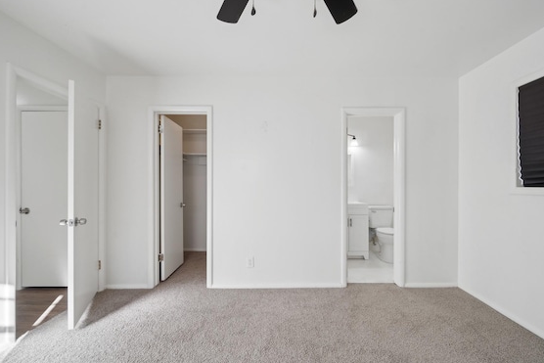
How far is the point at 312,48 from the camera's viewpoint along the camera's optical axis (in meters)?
2.23

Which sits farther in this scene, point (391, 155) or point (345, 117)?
point (391, 155)

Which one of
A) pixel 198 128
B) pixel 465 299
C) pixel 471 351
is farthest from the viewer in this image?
pixel 198 128

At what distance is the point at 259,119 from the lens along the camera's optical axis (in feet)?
9.32

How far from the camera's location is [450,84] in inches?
108

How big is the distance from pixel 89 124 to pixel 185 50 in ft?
3.77

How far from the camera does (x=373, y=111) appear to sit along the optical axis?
9.16 feet

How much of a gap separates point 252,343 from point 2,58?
2.74 m

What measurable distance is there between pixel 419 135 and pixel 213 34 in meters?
2.36

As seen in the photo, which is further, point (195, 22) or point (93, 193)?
point (93, 193)

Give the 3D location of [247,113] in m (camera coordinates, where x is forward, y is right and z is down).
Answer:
(2.85, -0.27, -0.77)

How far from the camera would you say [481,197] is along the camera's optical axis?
94.8 inches

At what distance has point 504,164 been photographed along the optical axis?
85.0 inches

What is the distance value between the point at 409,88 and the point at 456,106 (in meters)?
0.58

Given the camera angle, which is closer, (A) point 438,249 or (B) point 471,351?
(B) point 471,351

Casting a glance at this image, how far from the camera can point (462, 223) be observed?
2687 mm

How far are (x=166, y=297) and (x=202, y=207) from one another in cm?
199

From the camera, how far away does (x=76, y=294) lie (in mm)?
2095

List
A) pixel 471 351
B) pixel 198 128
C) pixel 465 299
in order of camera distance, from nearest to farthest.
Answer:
1. pixel 471 351
2. pixel 465 299
3. pixel 198 128

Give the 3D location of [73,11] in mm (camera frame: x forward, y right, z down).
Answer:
(1851, -1390, -1197)

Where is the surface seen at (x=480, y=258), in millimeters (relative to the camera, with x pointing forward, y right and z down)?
(2411, 2143, 793)

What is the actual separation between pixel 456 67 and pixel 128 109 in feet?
11.7

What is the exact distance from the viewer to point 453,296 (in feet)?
8.10
